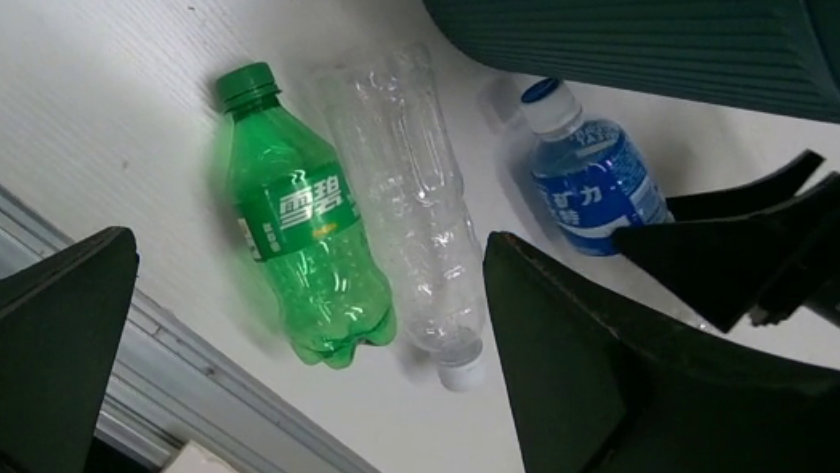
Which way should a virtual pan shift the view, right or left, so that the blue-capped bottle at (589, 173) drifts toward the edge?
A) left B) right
A
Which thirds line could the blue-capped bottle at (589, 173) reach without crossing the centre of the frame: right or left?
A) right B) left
A
